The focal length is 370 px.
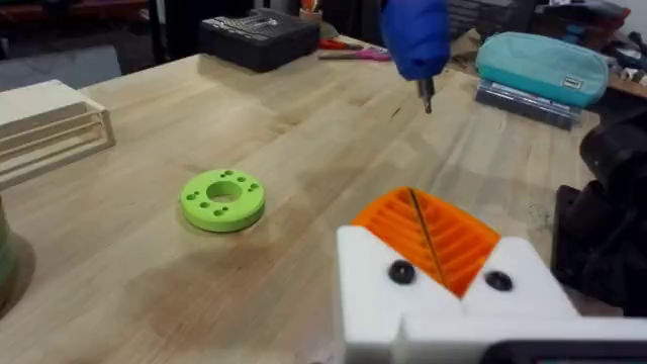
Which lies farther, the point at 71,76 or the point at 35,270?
the point at 71,76

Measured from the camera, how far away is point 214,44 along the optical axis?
2.433 ft

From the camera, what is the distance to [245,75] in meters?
0.704

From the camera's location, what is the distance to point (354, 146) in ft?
1.815

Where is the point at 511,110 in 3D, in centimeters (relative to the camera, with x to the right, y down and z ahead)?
(38.3, -15.1, 74.0)

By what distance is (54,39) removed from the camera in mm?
1368

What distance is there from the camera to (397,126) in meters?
0.625

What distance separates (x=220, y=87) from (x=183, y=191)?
31.7cm

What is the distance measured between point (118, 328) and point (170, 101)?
39.4cm

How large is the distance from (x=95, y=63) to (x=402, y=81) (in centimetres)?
120.1

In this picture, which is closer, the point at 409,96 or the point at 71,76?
the point at 409,96

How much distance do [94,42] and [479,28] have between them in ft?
5.302

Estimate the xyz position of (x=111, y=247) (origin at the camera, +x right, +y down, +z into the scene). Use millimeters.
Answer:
(-197, 58, 347)

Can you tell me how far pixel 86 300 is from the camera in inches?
11.86

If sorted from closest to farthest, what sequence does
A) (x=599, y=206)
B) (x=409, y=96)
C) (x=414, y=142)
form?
(x=599, y=206)
(x=414, y=142)
(x=409, y=96)

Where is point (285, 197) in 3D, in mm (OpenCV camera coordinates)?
(-42, 14, 438)

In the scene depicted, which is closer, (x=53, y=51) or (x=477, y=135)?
(x=477, y=135)

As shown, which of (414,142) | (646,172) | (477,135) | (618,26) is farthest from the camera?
(618,26)

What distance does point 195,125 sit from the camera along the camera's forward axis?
0.538m

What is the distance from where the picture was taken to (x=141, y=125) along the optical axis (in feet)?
1.699

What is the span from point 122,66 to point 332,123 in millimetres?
2627

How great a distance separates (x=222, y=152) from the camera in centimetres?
49.4

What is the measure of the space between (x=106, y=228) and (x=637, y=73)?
183.2 cm
